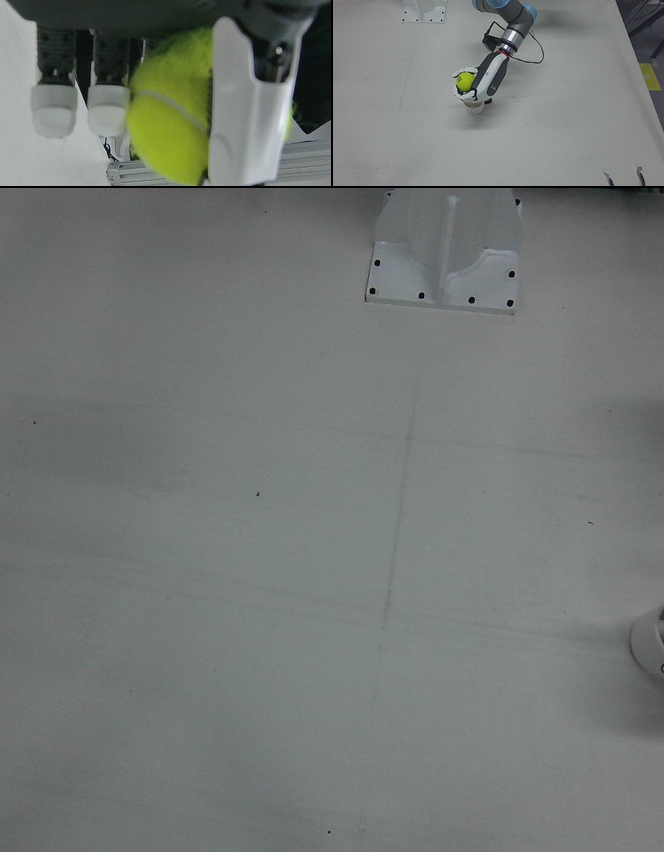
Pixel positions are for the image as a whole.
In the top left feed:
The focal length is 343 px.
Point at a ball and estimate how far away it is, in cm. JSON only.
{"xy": [173, 128], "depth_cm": 11.0}
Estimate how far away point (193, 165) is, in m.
0.110
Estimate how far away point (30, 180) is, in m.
0.451
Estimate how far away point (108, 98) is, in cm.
13.0
